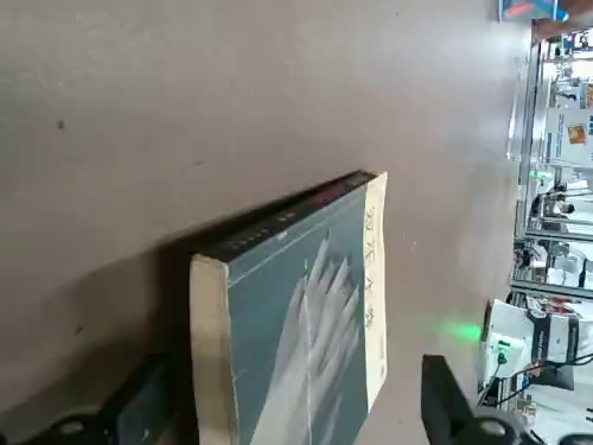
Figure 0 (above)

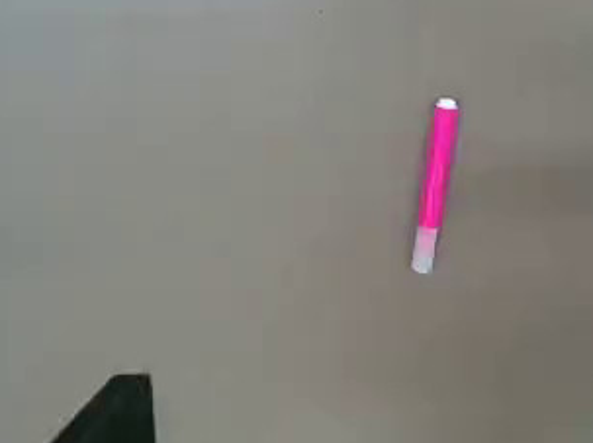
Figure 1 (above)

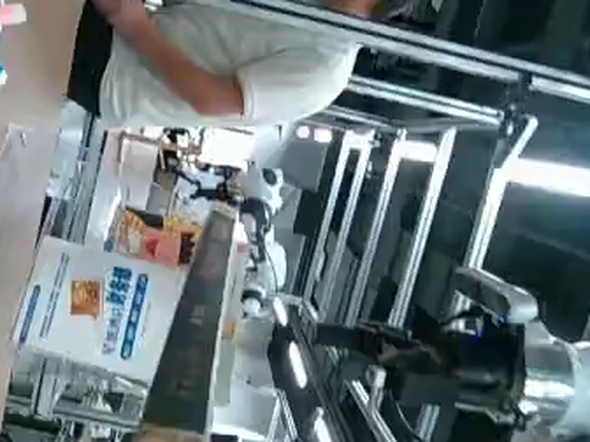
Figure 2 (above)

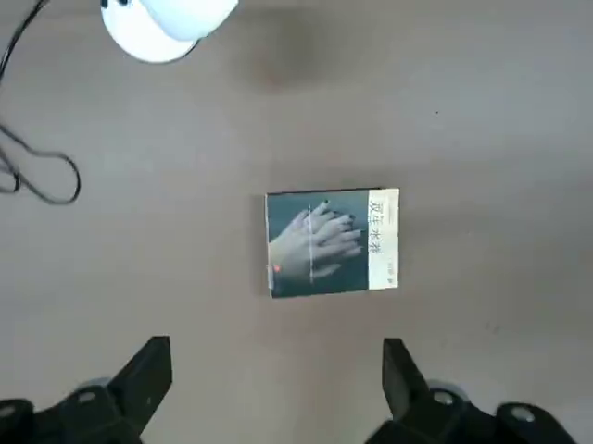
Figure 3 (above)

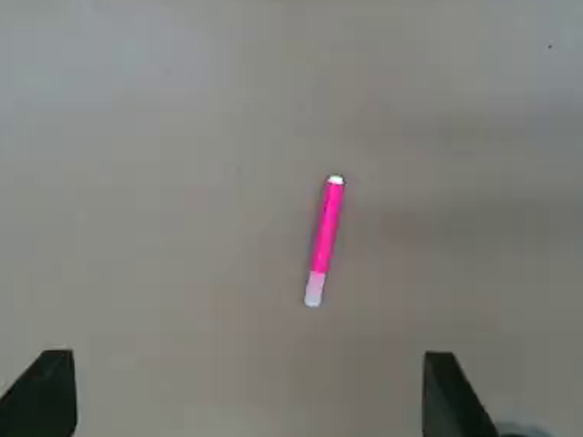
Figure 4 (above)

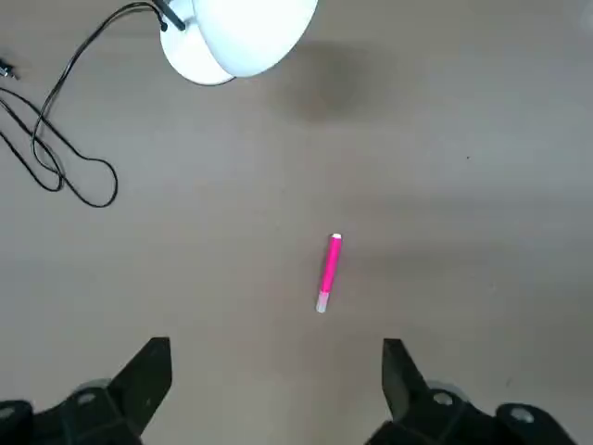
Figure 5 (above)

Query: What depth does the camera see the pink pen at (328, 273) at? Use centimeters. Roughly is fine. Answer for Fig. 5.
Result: 58 cm from the camera.
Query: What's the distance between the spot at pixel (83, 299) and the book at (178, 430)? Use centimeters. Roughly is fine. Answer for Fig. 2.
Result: Estimated: 88 cm.
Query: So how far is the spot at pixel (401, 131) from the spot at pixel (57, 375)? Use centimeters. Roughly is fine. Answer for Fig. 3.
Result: Somewhere around 69 cm.
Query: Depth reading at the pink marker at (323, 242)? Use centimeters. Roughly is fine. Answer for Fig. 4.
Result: Roughly 58 cm from the viewpoint.
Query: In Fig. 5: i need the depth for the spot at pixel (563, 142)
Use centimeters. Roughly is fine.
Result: Looks like 57 cm.
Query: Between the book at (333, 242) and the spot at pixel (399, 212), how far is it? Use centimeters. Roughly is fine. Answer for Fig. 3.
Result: It comes to 12 cm.
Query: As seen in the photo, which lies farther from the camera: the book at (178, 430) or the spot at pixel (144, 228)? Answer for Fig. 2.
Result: I'd go with the spot at pixel (144, 228).
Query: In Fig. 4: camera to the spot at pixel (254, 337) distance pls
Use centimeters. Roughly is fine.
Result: About 62 cm.
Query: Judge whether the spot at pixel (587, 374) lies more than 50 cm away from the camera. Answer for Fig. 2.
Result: yes
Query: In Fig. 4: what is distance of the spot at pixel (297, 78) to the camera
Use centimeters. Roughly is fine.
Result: Maybe 56 cm.
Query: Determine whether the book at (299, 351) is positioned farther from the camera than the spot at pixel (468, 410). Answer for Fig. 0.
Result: yes
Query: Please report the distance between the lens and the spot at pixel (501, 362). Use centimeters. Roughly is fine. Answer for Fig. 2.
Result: About 77 cm from the camera.
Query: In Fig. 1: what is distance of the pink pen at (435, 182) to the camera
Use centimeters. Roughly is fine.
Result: Around 55 cm.
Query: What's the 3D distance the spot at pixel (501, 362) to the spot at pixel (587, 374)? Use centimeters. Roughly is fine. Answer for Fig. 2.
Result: Around 9 cm.
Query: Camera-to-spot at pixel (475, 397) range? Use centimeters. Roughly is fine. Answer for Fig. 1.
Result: Around 61 cm.
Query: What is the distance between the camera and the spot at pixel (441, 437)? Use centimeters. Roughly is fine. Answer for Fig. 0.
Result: Its depth is about 11 cm.
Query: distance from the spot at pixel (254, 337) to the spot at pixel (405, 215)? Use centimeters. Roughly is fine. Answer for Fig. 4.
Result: Somewhere around 20 cm.
